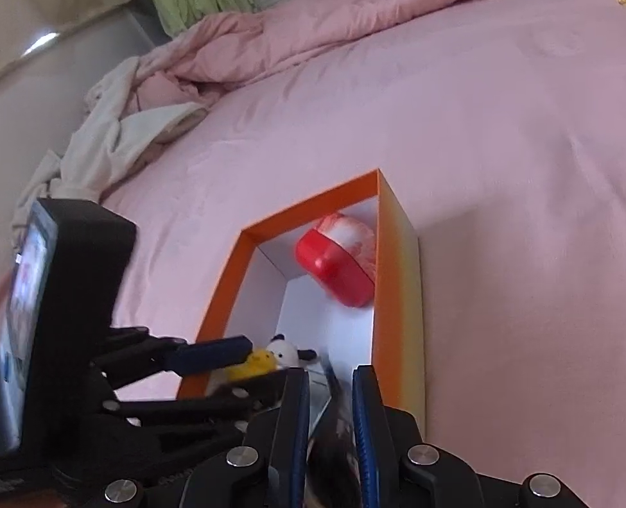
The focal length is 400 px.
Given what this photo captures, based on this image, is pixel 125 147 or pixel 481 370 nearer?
pixel 481 370

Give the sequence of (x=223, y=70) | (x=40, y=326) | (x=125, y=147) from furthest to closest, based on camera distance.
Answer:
(x=223, y=70) > (x=125, y=147) > (x=40, y=326)

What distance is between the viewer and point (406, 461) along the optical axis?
0.070 metres

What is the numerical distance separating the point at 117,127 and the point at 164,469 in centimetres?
105.9

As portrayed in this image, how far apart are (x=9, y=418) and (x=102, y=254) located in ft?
0.221

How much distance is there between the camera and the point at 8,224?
3.154ft

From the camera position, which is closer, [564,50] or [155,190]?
[564,50]

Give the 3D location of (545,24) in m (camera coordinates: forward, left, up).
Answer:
(0.477, -0.368, 0.380)

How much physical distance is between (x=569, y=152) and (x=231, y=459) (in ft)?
1.071

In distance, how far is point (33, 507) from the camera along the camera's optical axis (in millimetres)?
90

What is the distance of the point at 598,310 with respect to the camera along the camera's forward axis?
0.175m

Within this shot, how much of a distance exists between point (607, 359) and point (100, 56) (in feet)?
5.995

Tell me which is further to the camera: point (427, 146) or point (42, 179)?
point (42, 179)

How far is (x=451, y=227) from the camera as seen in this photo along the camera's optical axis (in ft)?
0.927

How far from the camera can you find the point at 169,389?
316mm

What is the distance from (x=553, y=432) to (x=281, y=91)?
0.840m

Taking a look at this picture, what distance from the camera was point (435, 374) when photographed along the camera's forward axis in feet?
0.677

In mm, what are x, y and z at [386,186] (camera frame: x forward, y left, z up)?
(251, -47, 44)

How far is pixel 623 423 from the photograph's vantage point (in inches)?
5.05

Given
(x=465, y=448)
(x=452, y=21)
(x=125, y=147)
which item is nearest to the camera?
(x=465, y=448)

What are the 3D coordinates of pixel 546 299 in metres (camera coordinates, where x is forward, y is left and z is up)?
(0.199, -0.134, -0.025)

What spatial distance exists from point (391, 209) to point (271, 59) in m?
0.958

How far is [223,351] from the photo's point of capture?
22.7cm
